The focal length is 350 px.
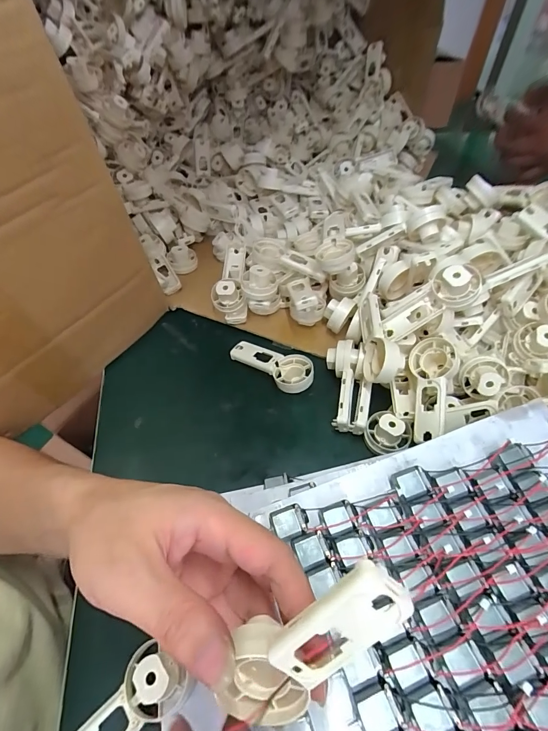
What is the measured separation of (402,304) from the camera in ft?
1.110

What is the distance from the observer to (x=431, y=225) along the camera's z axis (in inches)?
13.84

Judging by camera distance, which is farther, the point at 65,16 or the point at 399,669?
the point at 65,16

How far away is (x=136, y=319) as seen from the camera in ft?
1.274

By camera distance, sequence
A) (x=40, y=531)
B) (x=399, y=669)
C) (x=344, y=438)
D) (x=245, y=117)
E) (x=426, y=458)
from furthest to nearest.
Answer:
(x=245, y=117) → (x=344, y=438) → (x=426, y=458) → (x=40, y=531) → (x=399, y=669)

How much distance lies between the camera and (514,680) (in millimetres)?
179

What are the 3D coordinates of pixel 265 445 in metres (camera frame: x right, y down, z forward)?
(-0.007, 0.072, 0.319)

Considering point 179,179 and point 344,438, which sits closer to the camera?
point 344,438

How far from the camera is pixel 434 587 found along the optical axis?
205 millimetres

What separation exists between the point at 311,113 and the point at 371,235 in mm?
396

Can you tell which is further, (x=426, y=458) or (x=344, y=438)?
(x=344, y=438)

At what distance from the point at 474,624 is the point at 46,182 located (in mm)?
392

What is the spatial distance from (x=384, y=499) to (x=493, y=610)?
78 mm

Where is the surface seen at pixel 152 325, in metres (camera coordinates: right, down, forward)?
(-0.145, -0.048, 0.418)

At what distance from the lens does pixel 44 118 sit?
23.1cm

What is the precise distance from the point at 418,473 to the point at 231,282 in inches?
10.51

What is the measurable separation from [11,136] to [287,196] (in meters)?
0.345

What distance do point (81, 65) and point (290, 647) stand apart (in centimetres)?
63.1

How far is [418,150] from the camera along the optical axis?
2.029 feet

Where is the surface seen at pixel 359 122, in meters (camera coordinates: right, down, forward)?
(0.144, -0.409, 0.593)

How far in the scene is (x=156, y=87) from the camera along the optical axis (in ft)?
1.896

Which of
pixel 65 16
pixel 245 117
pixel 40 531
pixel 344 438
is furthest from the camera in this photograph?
pixel 245 117

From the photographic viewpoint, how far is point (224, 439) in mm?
326
